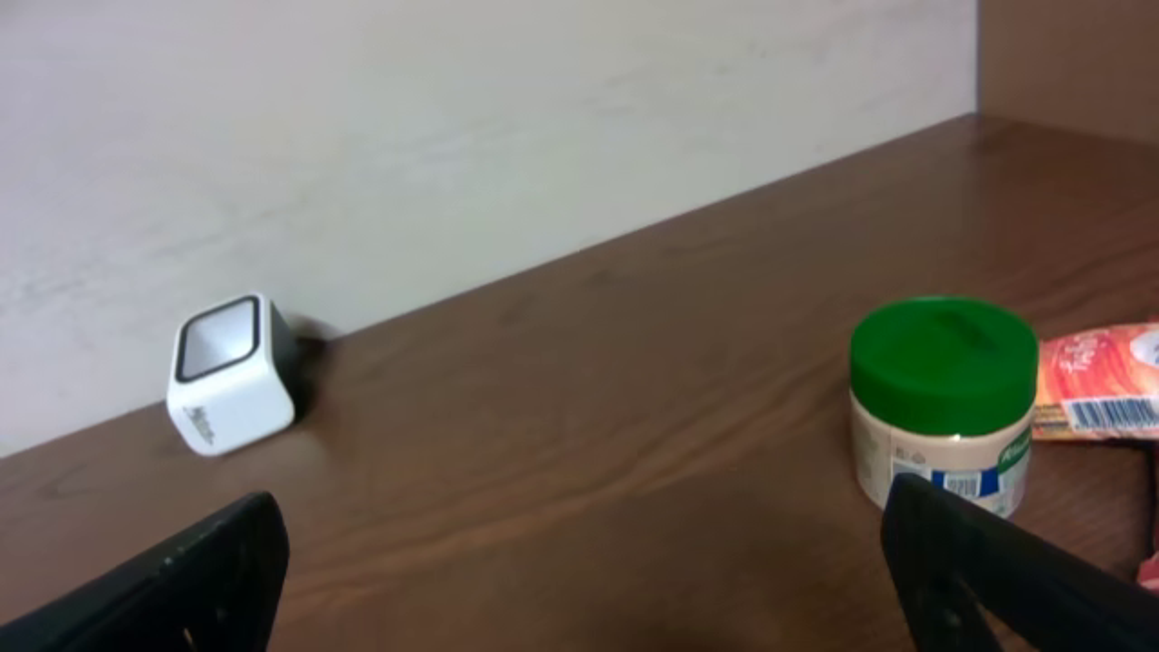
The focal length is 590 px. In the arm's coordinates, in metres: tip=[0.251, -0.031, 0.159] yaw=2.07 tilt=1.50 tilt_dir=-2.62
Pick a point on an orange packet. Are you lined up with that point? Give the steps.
Orange packet: at (1103, 381)
Where the gripper would land, going straight down: below the picture
Offset right in the picture: about 0.198 m
Offset up in the picture: about 0.144 m
Picture right, in the arm's axes = (cos(yaw), sin(yaw)) = (cos(2.07), sin(2.07)) = (-0.479, 0.878)
Picture up, in the arm's axes = (-sin(yaw), cos(yaw)) = (-0.878, -0.479)
Move = offset right * picture right + offset up * picture up = 0.198 * (-0.479, 0.878) + 0.144 * (-0.878, -0.479) = (-0.221, 0.105) m
Target = tip + move = (0.251, -0.031) + (-0.221, 0.105) = (0.030, 0.074) m
Distance to move = sqrt((-0.221)^2 + 0.105^2) = 0.245 m
Lined up (within 0.02 m)? 0.245 >= 0.02, so no
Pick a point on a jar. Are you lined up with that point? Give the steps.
Jar: at (944, 402)
Where the gripper would land, going straight down: below the picture
Offset right in the picture: about 0.115 m
Offset up in the picture: about 0.110 m
Picture right, in the arm's axes = (cos(yaw), sin(yaw)) = (cos(2.07), sin(2.07)) = (-0.479, 0.878)
Picture up, in the arm's axes = (-sin(yaw), cos(yaw)) = (-0.878, -0.479)
Move = offset right * picture right + offset up * picture up = 0.115 * (-0.479, 0.878) + 0.110 * (-0.878, -0.479) = (-0.152, 0.048) m
Target = tip + move = (0.251, -0.031) + (-0.152, 0.048) = (0.099, 0.017) m
Distance to move = sqrt((-0.152)^2 + 0.048^2) = 0.159 m
Lined up (within 0.02 m)? 0.159 >= 0.02, so no
